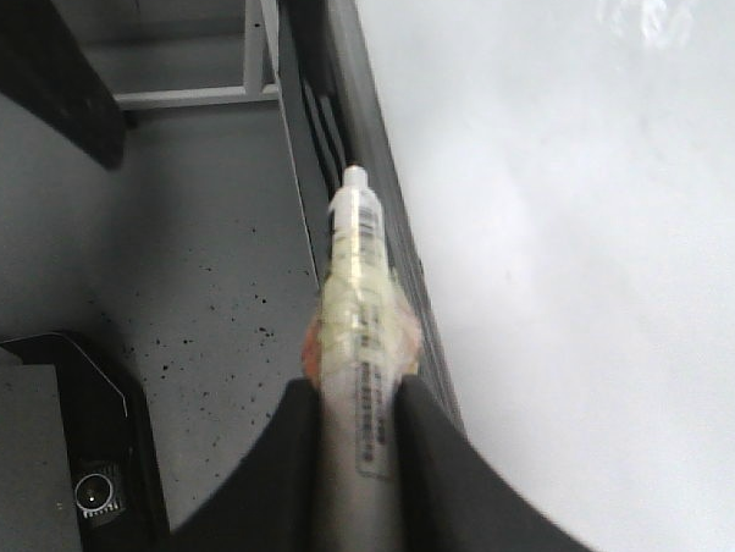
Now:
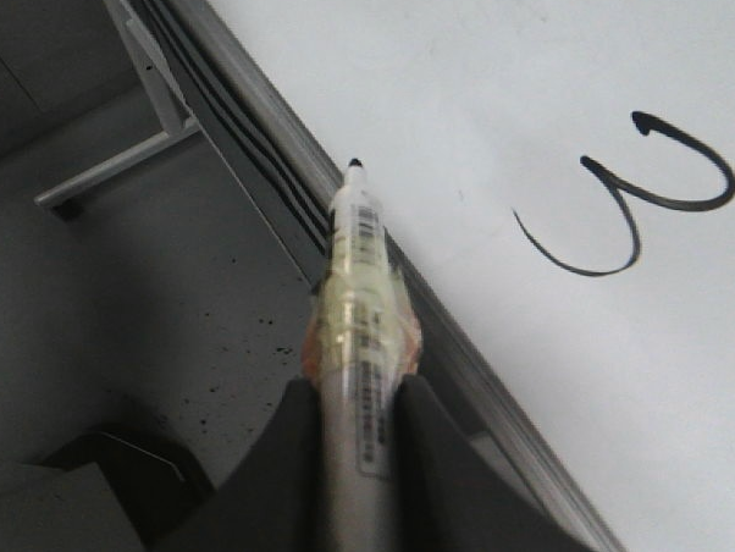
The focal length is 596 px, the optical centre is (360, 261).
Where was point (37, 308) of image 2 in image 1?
[59, 198]
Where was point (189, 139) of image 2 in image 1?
[263, 104]
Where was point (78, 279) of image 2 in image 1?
[108, 187]
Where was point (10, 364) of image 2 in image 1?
[12, 239]
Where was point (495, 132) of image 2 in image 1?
[570, 238]
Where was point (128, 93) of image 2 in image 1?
[227, 37]
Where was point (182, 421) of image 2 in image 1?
[146, 359]
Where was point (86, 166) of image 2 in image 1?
[158, 88]
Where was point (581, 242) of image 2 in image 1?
[609, 373]
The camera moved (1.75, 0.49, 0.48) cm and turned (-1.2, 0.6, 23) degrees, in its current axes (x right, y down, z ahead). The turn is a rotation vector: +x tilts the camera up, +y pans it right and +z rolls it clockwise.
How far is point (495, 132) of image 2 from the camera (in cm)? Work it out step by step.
Match in image 1: (570, 238)
Lens distortion: small
With the camera's turn undone = (570, 238) rotated by (1.2, -0.6, -23) degrees = (536, 147)
Parallax in x = 536 - 495 = 41 px
Pixels from centre = 536 - 360 = 176 px
Depth = (focal length · move right - pixels from centre · move ahead) / parallax = (596 · 1.75 - 176 · 0.48) / 41 = (1043 - 84.48) / 41 = 958.52 / 41 = 23.4 cm
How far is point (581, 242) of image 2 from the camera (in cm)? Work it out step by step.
Match in image 1: (609, 373)
Lens distortion: small
With the camera's turn undone = (609, 373) rotated by (1.2, -0.6, -23) degrees = (623, 256)
Parallax in x = 623 - 581 = 42 px
Pixels from centre = 623 - 360 = 263 px
Depth = (focal length · move right - pixels from centre · move ahead) / parallax = (596 · 1.75 - 263 · 0.48) / 42 = (1043 - 126.24) / 42 = 916.76 / 42 = 21.8 cm
